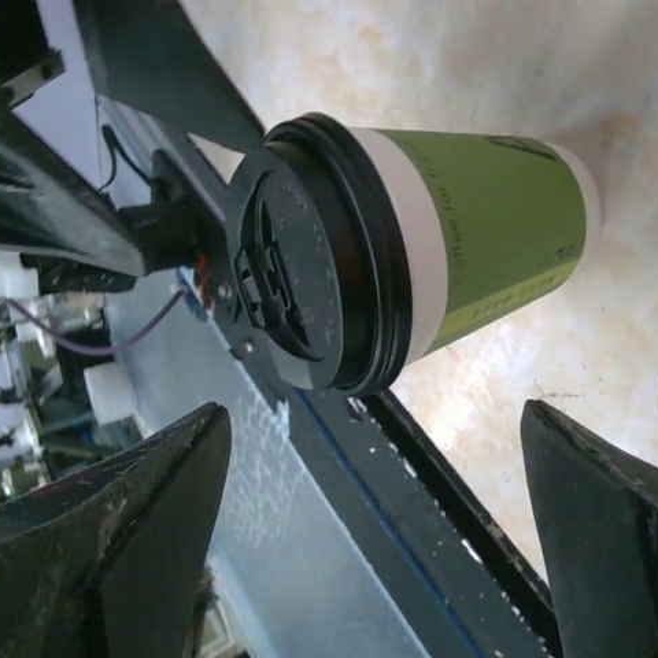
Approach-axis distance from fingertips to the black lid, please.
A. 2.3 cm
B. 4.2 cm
B
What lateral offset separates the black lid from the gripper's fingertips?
Left by 1.6 cm
